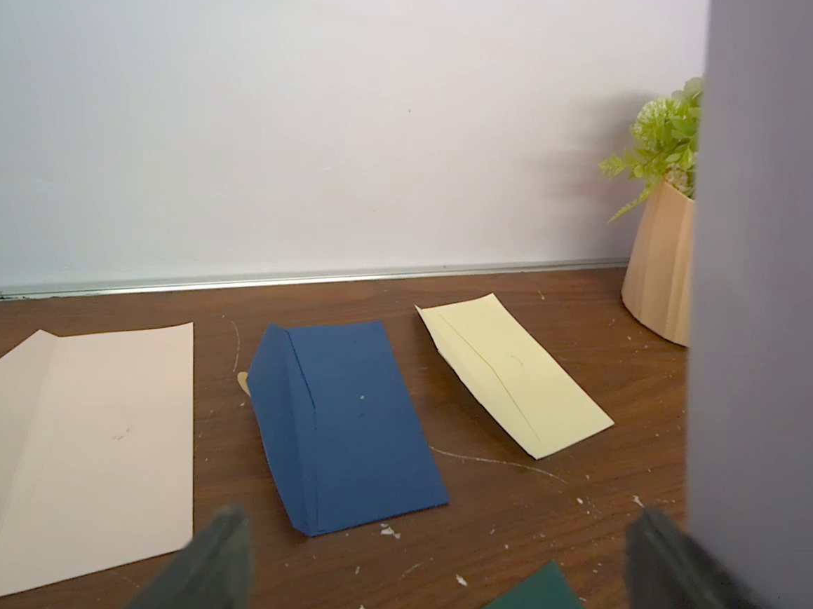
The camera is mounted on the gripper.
How much should the end effector move right or left, up or down, and forward or back to get to the green envelope at (540, 607)?
Answer: 0.073 m right, 0.267 m down and 0.125 m forward in the gripper frame.
How far does the arm still need to advance before the fingertips are even with the blue envelope at (344, 437)?
Answer: 0.230 m forward.
From the wrist camera, does the blue envelope at (344, 437) show up left or right of the gripper?
Answer: Going by the photo, left.
